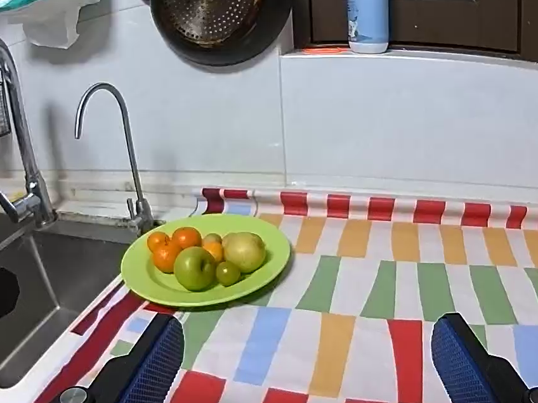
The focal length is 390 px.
check: width of the apple near (x=194, y=270) < 12 centimeters?
Yep
I want to know how far the lime green plate near (x=159, y=287) is from the camera. (Unit: centimetres) Roughly is fine. Leave out the unit.
43
Range to the apple near (x=194, y=270)? (Unit: centimetres) Roughly is fine. Leave out the unit.
42
